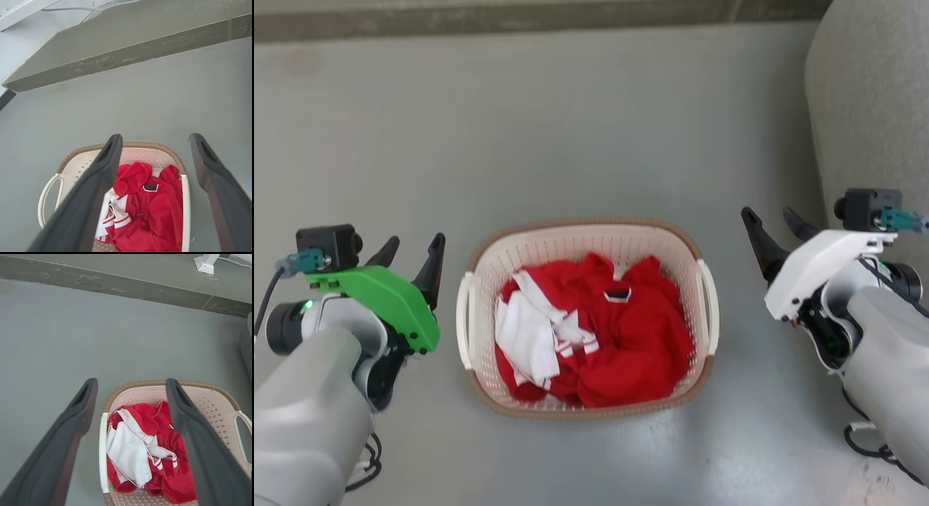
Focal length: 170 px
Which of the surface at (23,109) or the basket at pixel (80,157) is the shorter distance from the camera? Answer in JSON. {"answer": "basket at pixel (80,157)"}
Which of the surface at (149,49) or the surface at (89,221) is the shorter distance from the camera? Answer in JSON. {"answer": "surface at (89,221)"}
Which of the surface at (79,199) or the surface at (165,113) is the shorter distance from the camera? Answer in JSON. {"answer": "surface at (79,199)"}
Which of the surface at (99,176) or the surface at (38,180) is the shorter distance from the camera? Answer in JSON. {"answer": "surface at (99,176)"}
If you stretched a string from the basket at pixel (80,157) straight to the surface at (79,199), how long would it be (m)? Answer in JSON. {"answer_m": 0.342}
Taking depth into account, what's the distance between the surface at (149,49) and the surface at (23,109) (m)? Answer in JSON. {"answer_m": 0.646}
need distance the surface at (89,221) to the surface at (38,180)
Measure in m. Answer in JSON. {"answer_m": 0.636}
